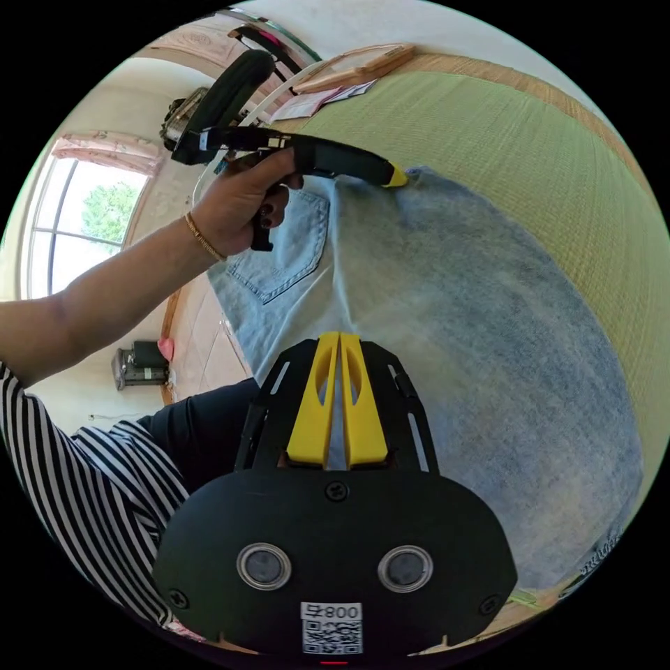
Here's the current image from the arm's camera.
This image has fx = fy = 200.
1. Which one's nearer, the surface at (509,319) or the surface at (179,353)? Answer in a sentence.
That's the surface at (509,319).
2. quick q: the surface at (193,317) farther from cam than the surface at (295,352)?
yes
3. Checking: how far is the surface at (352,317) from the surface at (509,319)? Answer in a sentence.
It's about 5.3in.
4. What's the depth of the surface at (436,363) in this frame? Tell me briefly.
About 5.6in.
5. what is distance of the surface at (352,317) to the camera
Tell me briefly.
Looks like 7.2in.
